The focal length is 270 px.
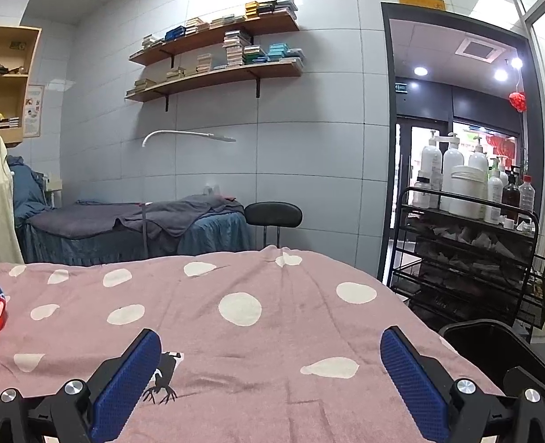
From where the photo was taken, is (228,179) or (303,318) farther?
(228,179)

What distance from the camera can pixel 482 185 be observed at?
64.3 centimetres

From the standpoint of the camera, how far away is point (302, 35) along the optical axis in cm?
133.2

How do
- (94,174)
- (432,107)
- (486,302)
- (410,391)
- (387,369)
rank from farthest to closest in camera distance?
(432,107) > (94,174) > (486,302) > (387,369) > (410,391)

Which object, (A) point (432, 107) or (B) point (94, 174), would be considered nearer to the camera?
(B) point (94, 174)

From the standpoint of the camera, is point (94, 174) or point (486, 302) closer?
point (486, 302)

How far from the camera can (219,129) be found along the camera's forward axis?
160.5cm

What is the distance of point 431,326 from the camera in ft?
2.47

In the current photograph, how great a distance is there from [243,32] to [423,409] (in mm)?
1754

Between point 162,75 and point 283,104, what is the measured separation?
971 mm

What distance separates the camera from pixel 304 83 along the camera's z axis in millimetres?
1389

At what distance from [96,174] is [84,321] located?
2205 millimetres

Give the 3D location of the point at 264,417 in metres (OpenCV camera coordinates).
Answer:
(-0.007, 0.168, 0.191)

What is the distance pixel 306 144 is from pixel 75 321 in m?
1.35

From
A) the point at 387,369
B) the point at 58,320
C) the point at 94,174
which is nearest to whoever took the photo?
the point at 387,369

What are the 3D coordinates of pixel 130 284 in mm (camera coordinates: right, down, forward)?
(-295, 124, 500)

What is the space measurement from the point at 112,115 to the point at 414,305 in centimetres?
243.7

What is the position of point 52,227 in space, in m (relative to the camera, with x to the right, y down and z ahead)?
(-1.359, -0.006, 1.290)

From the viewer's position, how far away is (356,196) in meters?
1.41

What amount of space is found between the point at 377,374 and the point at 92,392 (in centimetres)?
27.1

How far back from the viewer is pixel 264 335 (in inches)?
14.80

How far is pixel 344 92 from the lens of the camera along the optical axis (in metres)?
1.33

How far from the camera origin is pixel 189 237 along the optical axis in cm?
103.6
